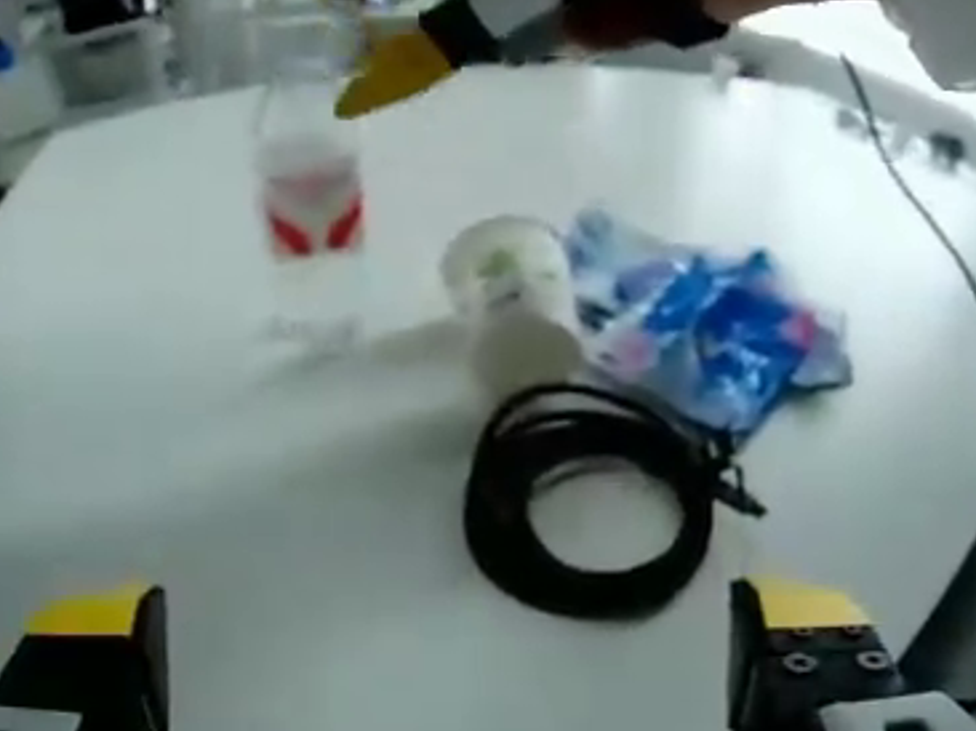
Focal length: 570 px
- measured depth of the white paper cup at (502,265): 27.6 centimeters.
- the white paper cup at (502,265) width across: 5.4 centimeters.
